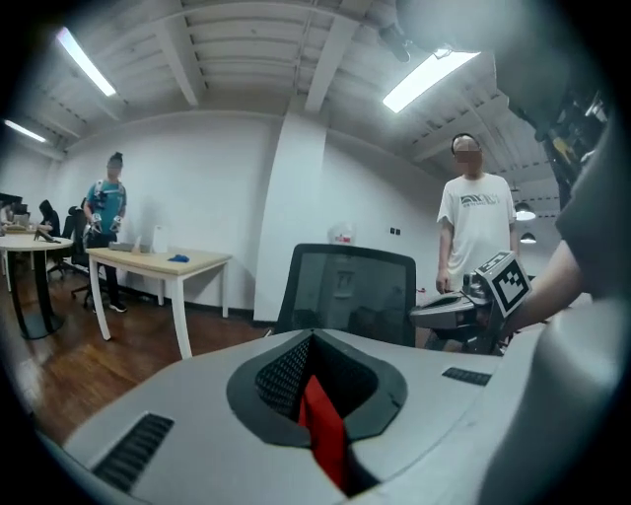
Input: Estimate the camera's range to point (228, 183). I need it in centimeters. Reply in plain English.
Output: From the viewpoint of this photo, point (228, 183) is 149.2 cm away.
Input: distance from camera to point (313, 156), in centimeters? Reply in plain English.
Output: From the viewpoint of this photo, point (313, 156) is 150.2 cm away.
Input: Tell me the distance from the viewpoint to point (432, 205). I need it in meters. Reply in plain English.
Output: Seen from the camera, point (432, 205) lies at a depth of 2.282 m.
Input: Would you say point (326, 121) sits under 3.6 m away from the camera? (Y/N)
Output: Y
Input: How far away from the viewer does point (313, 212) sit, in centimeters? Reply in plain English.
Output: Along the camera's viewing axis, point (313, 212) is 155.9 cm out.
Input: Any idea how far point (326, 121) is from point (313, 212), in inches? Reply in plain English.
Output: The direct distance between point (326, 121) and point (313, 212) works out to 48.3 in.
